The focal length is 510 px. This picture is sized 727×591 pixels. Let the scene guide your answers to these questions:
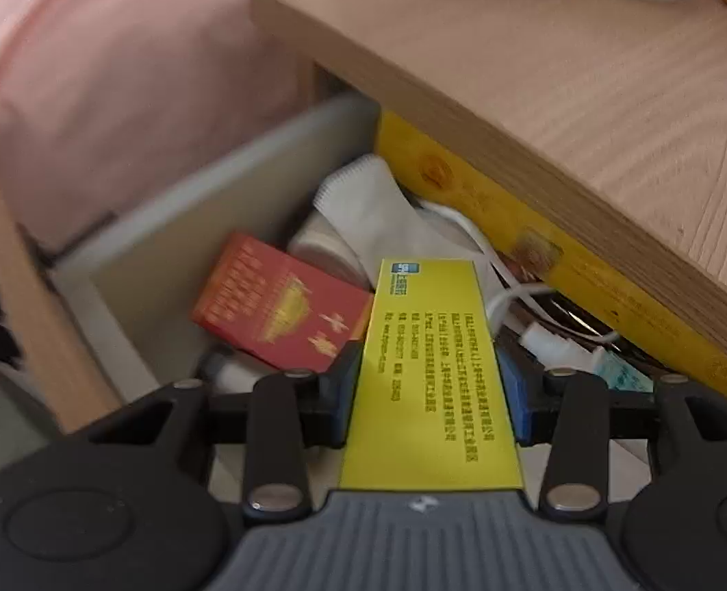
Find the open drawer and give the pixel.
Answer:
[144, 258]

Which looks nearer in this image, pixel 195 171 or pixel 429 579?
pixel 429 579

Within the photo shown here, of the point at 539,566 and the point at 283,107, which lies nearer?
the point at 539,566

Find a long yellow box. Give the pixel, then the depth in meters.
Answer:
(589, 279), 0.248 meters

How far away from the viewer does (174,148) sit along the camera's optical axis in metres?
0.340

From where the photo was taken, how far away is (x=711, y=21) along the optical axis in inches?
10.63

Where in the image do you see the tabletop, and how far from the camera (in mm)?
(658,114), 189 mm

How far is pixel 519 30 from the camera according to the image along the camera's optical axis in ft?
0.710

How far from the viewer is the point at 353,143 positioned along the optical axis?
11.95 inches

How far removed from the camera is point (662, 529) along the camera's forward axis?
47mm

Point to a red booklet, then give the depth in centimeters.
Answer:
(281, 306), 25.7 centimeters

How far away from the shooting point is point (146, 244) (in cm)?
23.7

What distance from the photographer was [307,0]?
21.9cm

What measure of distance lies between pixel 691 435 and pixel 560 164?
0.124 meters

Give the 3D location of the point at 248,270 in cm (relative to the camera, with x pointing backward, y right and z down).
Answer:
(-26.6, -6.1, -1.2)

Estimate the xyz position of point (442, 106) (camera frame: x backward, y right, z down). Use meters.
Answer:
(-0.187, 0.030, -0.073)

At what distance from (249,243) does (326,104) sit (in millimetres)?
98

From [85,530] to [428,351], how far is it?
0.269ft

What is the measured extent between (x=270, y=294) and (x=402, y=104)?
0.117 m

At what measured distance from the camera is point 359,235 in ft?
0.848

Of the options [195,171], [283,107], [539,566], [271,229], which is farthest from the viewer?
[283,107]
